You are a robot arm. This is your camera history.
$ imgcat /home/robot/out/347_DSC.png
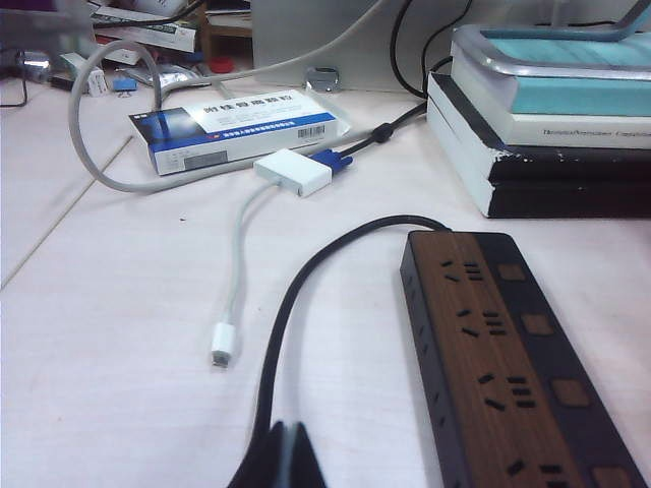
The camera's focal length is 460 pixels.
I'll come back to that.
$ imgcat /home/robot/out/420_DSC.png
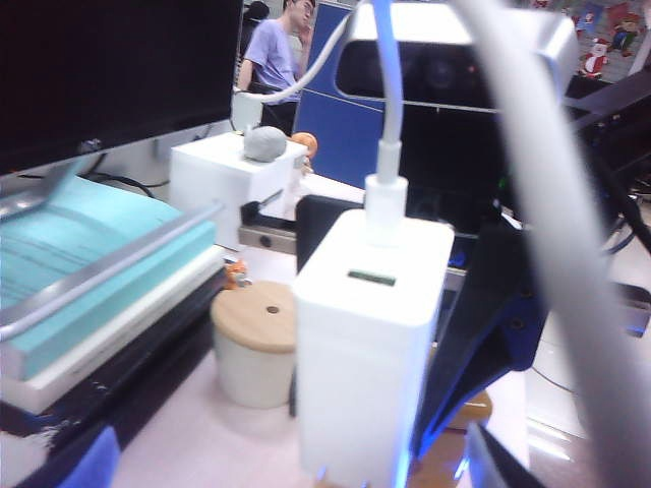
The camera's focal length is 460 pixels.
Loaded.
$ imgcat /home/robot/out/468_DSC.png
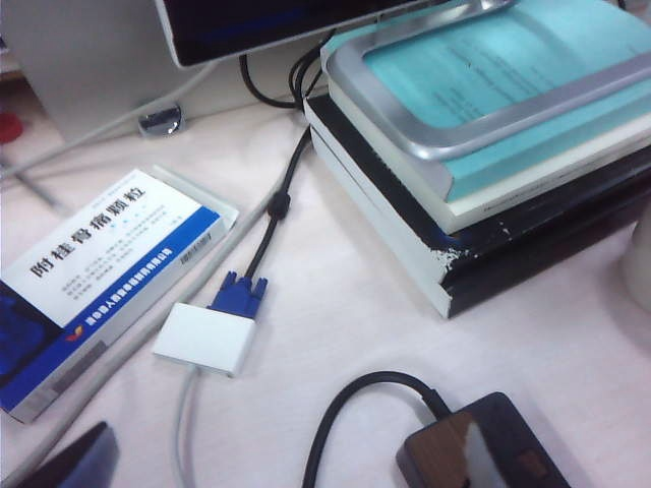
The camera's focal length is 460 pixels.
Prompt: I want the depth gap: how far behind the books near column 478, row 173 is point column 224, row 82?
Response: 153 millimetres

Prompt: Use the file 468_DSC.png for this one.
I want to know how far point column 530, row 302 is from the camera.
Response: 352 millimetres

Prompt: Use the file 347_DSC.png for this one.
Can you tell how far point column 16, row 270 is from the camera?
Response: 310 millimetres

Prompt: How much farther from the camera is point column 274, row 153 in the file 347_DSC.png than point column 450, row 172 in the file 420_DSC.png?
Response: 245 millimetres

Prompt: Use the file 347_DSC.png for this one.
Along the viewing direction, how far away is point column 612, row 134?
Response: 388 millimetres

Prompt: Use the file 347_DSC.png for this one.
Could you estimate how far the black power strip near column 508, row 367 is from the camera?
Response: 222 millimetres

